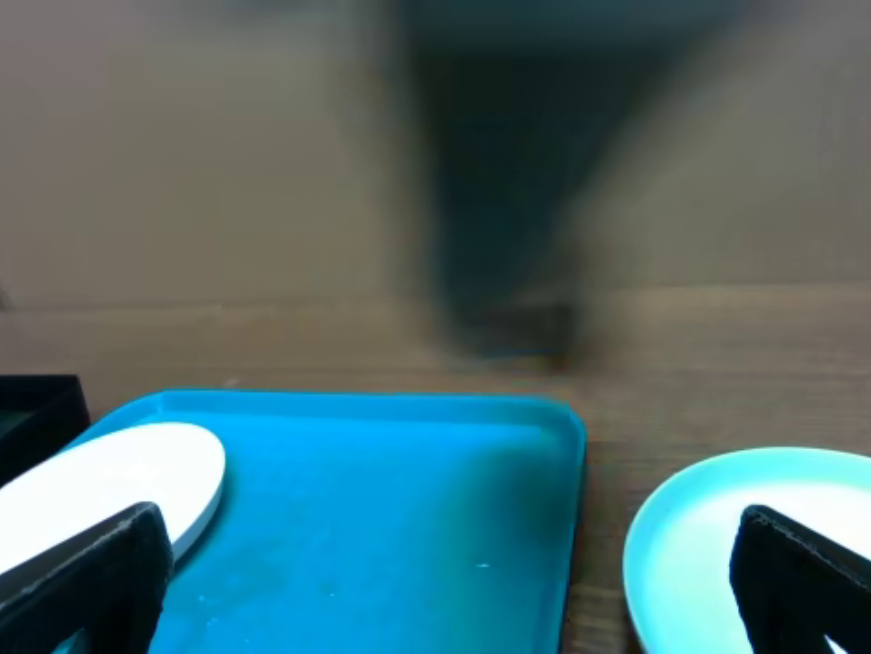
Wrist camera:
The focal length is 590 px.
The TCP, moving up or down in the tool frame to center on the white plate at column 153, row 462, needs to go 0.206 meters down.
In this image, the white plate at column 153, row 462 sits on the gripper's left.
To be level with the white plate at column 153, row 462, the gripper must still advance 0.285 meters.
